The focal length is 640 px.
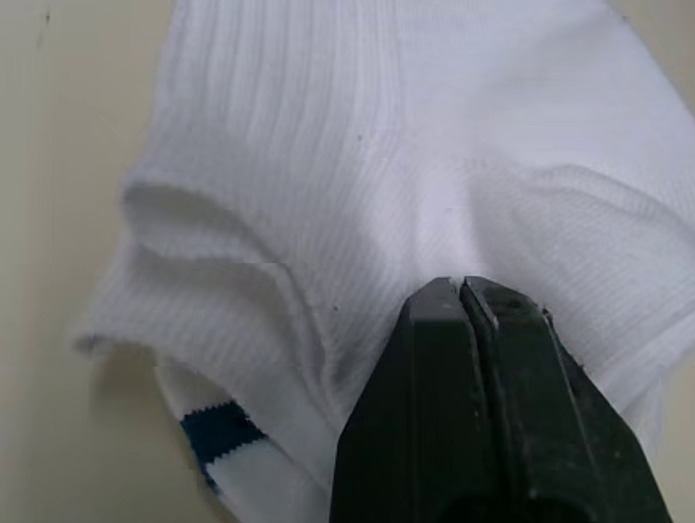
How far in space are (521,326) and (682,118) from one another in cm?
6.6

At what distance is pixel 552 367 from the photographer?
6.5cm

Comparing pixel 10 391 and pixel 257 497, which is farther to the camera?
pixel 10 391

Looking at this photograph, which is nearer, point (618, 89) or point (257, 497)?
point (257, 497)

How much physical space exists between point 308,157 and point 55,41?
0.076 m

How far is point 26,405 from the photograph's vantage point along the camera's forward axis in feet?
0.344

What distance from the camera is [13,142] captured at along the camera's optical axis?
12.5cm

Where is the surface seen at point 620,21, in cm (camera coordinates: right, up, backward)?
(5.3, 4.7, -11.8)

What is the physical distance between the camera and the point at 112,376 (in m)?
0.104

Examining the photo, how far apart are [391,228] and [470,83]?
3.3 centimetres

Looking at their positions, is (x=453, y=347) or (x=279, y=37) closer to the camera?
(x=453, y=347)

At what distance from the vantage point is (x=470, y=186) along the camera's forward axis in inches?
3.96

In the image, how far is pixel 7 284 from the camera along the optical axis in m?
0.113

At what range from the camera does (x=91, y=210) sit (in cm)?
11.6

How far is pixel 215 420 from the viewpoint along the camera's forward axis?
88 millimetres

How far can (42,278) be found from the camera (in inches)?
4.44

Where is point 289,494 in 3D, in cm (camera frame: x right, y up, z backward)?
(-0.7, -3.0, -8.5)

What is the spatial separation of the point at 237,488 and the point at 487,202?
0.055 m

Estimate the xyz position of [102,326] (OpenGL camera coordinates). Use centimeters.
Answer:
(-3.6, -0.9, -9.6)

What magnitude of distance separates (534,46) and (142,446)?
95mm
